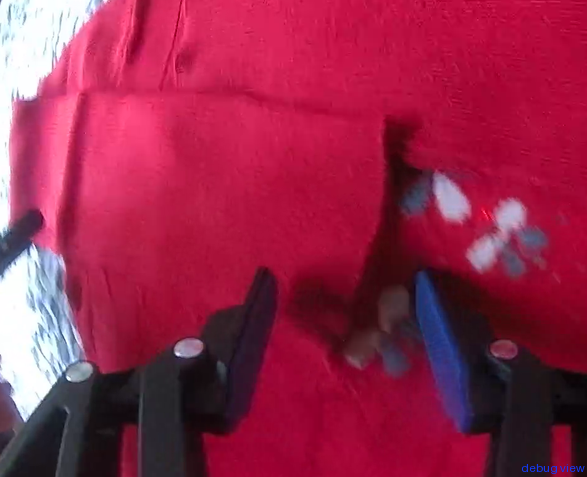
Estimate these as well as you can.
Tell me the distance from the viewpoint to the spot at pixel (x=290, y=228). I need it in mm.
Looks like 122 millimetres.
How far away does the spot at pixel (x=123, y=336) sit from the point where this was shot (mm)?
The camera is 179 millimetres from the spot at pixel (x=123, y=336).
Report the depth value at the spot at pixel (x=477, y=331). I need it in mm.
The depth is 79 millimetres.
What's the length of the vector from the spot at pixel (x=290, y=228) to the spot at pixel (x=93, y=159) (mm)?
Around 140 millimetres.
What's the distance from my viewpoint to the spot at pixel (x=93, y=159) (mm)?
Depth: 193 millimetres.
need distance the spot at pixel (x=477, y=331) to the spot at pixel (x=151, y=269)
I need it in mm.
roughly 137 millimetres
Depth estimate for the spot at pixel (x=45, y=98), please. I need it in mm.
Depth: 243 millimetres.
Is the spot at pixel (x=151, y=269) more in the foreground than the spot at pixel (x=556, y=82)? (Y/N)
N
